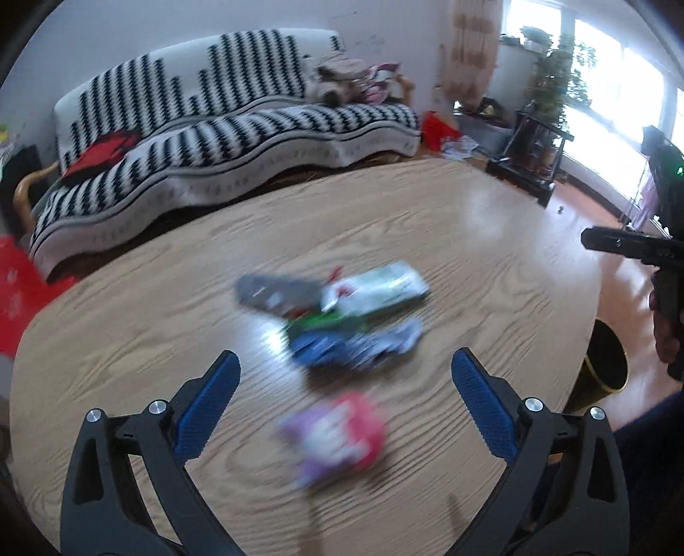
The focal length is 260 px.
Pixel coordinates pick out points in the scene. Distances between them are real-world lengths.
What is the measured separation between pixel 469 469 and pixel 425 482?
0.042m

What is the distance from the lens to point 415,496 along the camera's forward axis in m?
0.151

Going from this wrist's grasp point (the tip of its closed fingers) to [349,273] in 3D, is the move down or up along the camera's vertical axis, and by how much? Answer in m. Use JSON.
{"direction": "up", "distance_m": 0.039}

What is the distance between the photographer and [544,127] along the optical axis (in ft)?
3.653

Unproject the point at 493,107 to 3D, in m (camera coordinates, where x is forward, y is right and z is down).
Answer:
(1.987, 1.587, -1.783)

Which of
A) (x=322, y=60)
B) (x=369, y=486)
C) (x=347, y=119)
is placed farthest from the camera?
(x=322, y=60)

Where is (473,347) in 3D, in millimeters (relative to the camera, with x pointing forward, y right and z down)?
(252, 140, 76)

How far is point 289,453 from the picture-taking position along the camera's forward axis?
177 millimetres

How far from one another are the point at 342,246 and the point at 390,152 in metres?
0.847

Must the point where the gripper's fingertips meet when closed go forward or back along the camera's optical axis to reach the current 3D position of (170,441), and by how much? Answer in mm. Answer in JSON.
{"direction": "back", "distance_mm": 78}

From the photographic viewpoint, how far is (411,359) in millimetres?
243

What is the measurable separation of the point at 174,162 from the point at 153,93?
613mm

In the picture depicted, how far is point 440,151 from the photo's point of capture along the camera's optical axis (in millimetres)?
2010

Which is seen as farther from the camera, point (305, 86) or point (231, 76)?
point (305, 86)

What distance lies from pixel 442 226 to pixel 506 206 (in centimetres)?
22.3

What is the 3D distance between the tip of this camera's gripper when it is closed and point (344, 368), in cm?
11.6

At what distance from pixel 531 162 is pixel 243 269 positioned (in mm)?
1882

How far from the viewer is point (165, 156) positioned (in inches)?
23.81

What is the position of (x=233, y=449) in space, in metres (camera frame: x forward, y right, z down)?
(0.173, -0.092, 0.146)

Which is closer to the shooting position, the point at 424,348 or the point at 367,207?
the point at 424,348

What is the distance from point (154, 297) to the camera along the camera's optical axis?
0.281 meters

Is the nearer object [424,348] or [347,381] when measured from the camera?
[347,381]

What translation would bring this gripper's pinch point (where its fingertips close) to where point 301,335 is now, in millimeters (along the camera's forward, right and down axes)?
(93, -36, 16)

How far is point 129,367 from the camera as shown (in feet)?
0.688

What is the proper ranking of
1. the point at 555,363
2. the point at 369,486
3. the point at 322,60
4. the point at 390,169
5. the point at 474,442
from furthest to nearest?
the point at 322,60, the point at 390,169, the point at 555,363, the point at 474,442, the point at 369,486

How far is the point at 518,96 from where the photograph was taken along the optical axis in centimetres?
167.1

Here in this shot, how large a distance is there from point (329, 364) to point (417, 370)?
0.277 feet
